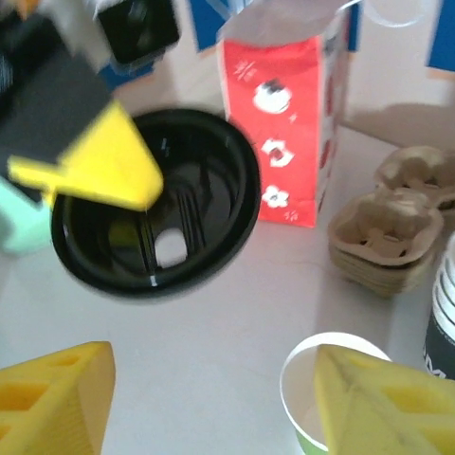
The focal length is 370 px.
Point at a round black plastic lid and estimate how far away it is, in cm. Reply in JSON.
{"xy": [124, 251], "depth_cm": 15.8}
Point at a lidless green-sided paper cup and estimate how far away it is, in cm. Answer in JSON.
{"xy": [295, 376], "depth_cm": 30.6}
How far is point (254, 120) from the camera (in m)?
0.444
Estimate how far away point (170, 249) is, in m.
0.153
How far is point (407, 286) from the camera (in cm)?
38.4
